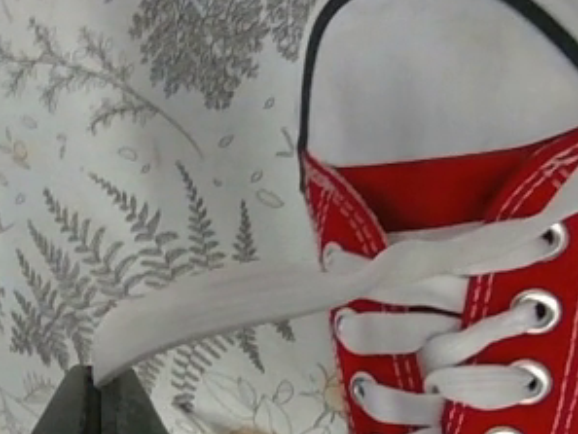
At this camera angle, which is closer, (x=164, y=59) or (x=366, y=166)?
(x=366, y=166)

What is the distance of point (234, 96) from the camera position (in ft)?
0.89

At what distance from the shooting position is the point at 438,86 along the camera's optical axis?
0.624ft

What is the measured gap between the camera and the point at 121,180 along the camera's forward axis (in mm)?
307

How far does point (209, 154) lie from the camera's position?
284 mm

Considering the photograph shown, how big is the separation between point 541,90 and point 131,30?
150 millimetres

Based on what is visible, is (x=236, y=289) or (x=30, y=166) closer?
(x=236, y=289)

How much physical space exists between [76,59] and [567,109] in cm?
18.0

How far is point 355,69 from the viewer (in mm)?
198

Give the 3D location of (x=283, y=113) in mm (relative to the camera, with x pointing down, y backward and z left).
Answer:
(-31, -265, 3)

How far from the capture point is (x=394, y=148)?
0.20 m

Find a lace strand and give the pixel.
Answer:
(287, 289)

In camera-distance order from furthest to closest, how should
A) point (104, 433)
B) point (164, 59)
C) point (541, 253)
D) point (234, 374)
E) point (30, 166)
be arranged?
1. point (30, 166)
2. point (234, 374)
3. point (164, 59)
4. point (541, 253)
5. point (104, 433)

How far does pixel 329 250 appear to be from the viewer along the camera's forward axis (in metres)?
0.21

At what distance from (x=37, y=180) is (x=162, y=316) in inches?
8.70

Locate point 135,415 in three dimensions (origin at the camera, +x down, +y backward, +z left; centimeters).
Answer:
(2.7, -11.2, 2.1)

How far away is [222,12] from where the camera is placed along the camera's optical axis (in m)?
0.27

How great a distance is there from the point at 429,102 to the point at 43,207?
0.19 metres
